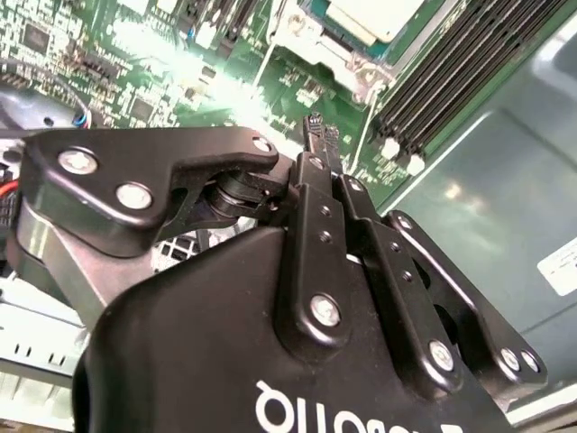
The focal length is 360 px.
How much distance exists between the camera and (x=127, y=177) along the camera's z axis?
7.7 centimetres

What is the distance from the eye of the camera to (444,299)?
0.109m

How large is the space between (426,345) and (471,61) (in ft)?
0.565

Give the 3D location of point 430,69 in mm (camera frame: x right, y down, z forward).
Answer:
(77, -78, 190)

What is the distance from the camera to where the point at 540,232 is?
0.146 meters

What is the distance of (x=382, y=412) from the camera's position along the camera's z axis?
6.5 centimetres

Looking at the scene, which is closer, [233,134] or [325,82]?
[233,134]

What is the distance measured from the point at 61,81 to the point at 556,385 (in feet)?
0.844

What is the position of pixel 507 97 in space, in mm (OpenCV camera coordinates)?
(120, -64, 192)

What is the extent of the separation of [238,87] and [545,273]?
0.169 meters

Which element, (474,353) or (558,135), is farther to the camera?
(558,135)

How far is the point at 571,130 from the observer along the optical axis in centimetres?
15.3

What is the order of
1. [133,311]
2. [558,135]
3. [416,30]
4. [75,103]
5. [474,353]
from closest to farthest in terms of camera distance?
[133,311] → [474,353] → [558,135] → [416,30] → [75,103]

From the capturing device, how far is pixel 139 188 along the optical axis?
0.249 ft

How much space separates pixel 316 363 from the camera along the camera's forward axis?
0.066 m

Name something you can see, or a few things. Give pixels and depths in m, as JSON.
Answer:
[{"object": "cpu cover", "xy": [353, 66], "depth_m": 0.185}]

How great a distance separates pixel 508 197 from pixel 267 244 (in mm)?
136

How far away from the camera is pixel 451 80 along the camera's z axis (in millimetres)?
194
